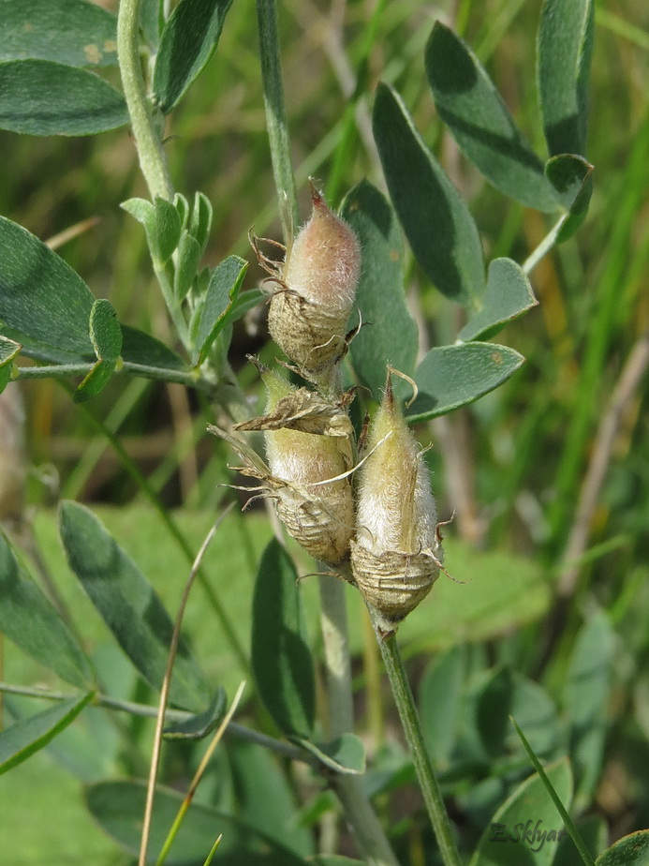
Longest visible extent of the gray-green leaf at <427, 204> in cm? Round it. ~2 cm
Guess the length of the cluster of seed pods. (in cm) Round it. ~3 cm
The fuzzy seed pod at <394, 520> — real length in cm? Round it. ~2 cm
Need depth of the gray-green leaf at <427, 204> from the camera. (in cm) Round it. ~13 cm
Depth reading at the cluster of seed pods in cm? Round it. ~11 cm
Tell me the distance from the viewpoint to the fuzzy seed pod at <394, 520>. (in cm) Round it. ~11 cm
